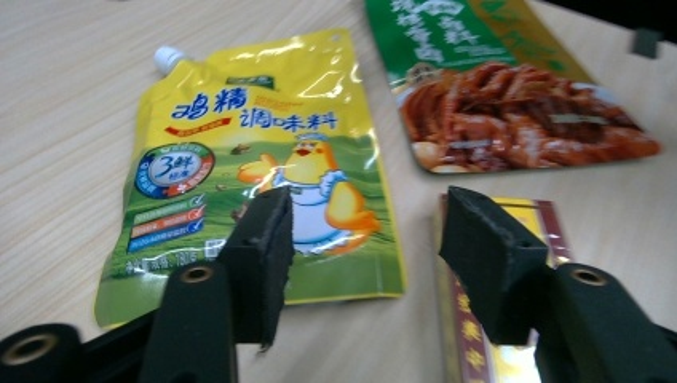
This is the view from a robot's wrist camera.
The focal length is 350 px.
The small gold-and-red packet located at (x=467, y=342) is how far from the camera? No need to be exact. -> approx. 0.14 m
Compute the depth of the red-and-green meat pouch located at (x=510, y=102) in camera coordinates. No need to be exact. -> approx. 0.24 m
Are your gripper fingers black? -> Yes, they are.
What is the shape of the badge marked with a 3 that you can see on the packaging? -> Round.
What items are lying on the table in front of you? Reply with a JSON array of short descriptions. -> ["yellow and green seasoning pouch", "green packet with a picture of reddish food", "yellow and dark red box"]
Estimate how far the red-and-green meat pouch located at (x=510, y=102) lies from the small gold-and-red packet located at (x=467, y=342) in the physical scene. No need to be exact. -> approx. 0.17 m
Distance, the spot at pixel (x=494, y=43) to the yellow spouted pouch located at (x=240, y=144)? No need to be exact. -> approx. 0.22 m
